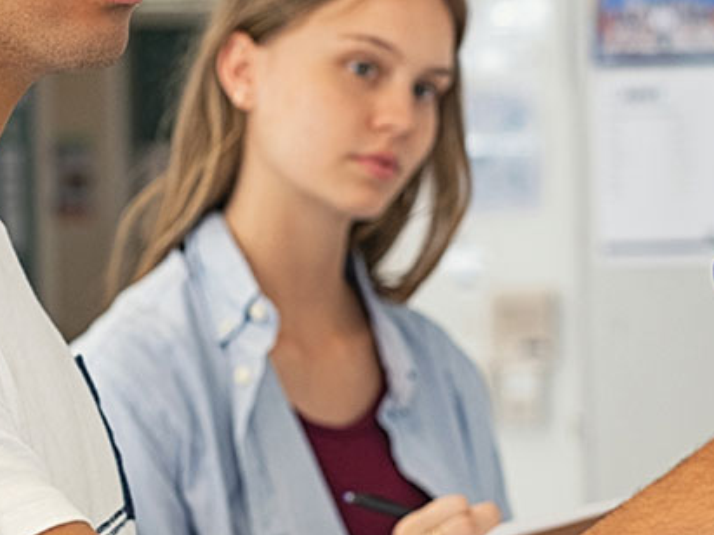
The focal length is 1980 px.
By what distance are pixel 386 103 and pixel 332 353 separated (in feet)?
0.96

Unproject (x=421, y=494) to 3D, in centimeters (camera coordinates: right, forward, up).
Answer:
(7, 215, -24)

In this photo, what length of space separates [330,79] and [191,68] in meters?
0.25

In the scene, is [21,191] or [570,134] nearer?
[570,134]

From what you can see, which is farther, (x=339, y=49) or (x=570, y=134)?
(x=570, y=134)

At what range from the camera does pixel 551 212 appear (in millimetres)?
4819

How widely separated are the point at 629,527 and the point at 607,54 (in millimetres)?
2979

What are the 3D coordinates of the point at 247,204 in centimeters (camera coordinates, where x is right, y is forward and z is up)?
(-13, 226, 7)

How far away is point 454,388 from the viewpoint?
229cm

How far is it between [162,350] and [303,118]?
364 mm

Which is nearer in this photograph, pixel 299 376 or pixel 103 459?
pixel 103 459

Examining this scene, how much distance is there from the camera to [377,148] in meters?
2.25

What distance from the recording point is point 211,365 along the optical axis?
6.75 feet

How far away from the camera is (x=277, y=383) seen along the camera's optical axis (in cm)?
209

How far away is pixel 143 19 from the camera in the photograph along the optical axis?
17.4 ft

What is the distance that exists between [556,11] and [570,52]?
383 mm

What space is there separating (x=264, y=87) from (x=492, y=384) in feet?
8.45

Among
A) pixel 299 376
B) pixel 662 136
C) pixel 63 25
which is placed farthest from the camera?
pixel 662 136

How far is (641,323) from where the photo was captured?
3.86m

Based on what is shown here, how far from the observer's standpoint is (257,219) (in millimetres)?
2251

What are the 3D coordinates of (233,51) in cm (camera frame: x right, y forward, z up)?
(-14, 231, 25)

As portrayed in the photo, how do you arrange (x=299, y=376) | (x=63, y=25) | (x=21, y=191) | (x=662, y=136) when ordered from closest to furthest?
(x=63, y=25) < (x=299, y=376) < (x=662, y=136) < (x=21, y=191)

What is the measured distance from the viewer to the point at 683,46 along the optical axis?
387 cm
